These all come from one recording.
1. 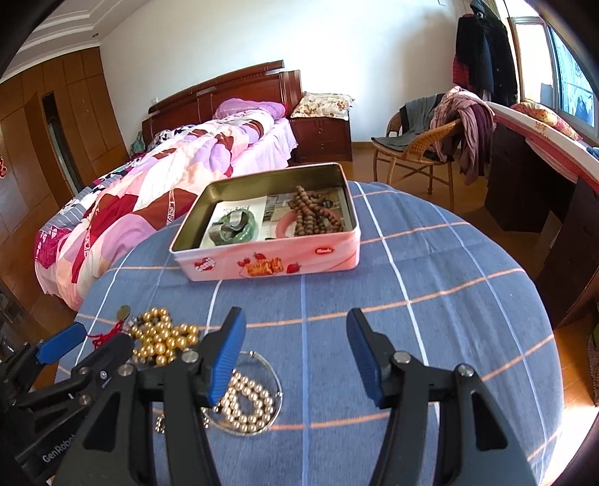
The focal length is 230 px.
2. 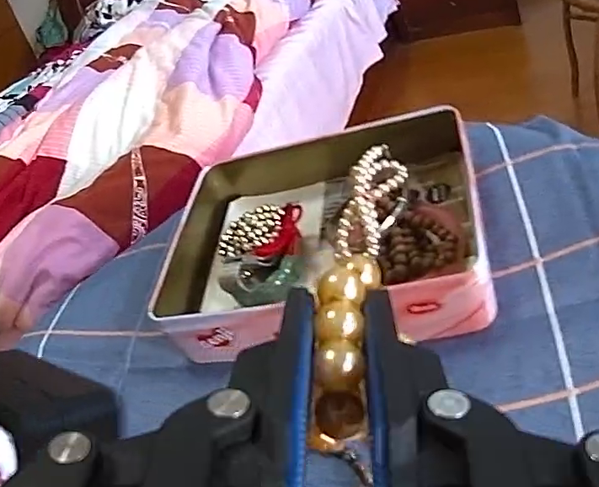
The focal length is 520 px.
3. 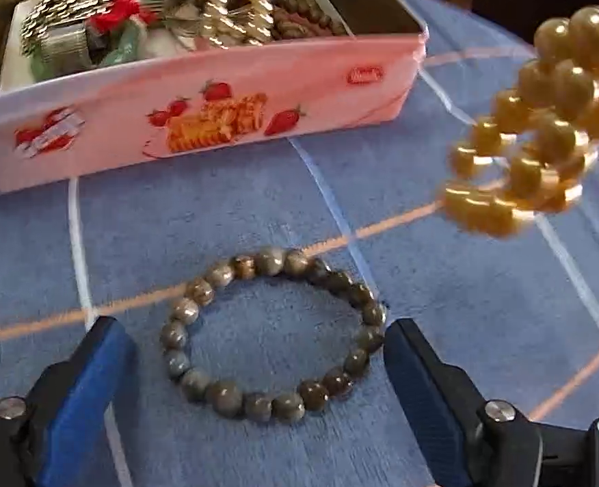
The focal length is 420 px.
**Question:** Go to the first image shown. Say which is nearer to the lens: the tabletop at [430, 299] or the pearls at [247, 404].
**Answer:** It's the pearls.

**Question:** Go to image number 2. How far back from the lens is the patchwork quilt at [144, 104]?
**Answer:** Roughly 895 millimetres from the viewpoint.

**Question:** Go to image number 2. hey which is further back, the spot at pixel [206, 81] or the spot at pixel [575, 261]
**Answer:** The spot at pixel [206, 81] sits farther back.

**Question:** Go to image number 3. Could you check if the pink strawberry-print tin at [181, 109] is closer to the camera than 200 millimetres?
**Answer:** yes

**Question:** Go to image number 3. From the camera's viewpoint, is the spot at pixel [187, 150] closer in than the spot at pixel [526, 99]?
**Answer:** no

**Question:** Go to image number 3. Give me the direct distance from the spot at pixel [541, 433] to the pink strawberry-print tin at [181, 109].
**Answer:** Somewhere around 143 millimetres.

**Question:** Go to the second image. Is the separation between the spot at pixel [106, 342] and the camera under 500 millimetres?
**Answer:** yes

